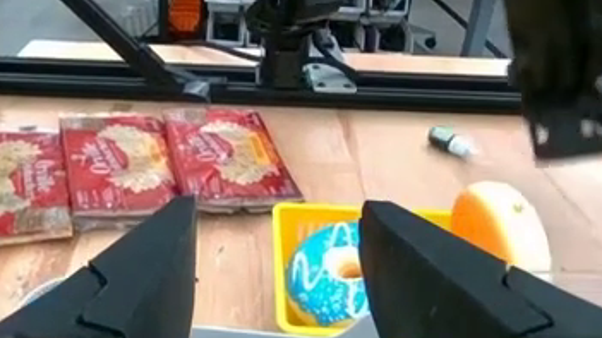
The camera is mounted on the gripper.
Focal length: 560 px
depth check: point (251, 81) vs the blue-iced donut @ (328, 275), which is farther point (251, 81)
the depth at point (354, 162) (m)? roughly 0.547 metres
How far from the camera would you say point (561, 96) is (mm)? roughly 448 millimetres
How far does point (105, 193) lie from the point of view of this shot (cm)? roughly 43.3 centimetres
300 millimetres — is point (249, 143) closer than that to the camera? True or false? false
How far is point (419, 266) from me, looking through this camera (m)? roughly 0.083 metres
